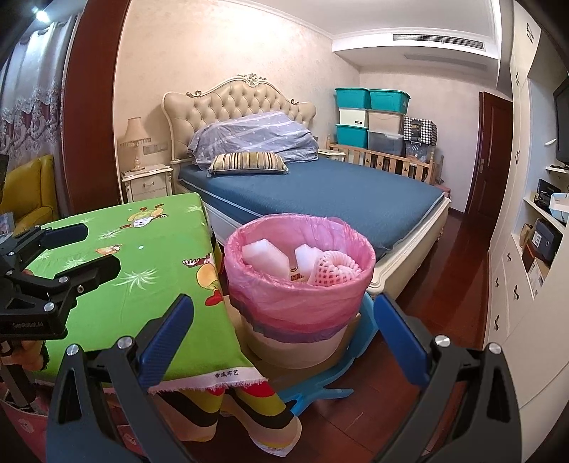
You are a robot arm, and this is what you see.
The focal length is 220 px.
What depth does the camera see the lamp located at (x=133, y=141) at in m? 1.45
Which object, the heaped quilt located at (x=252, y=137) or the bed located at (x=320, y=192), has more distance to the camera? heaped quilt
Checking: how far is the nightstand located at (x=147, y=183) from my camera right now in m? 1.54
